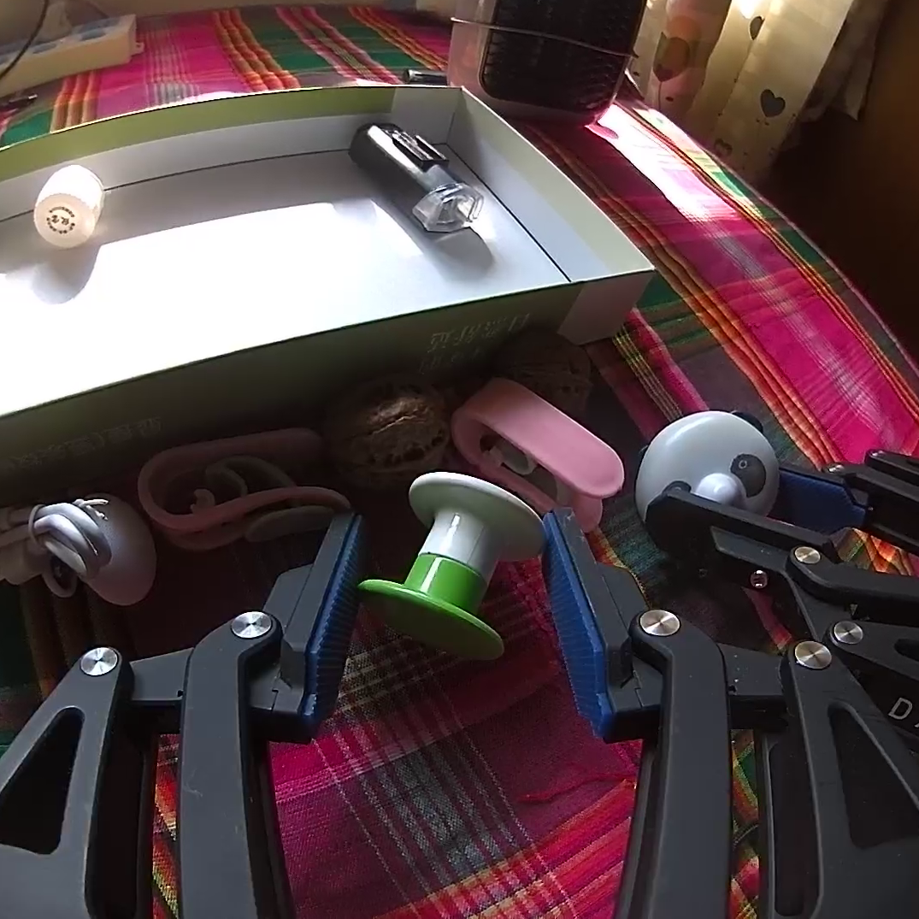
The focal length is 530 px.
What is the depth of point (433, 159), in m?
0.20
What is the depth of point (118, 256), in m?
0.16
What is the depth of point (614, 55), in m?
0.27
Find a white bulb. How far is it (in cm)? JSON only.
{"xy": [67, 210], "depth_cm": 14.9}
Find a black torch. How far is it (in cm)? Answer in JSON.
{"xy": [415, 176], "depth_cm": 20.0}
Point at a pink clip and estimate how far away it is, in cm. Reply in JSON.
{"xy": [539, 445], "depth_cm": 13.3}
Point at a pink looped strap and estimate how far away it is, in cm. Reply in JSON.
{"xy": [232, 492], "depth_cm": 11.7}
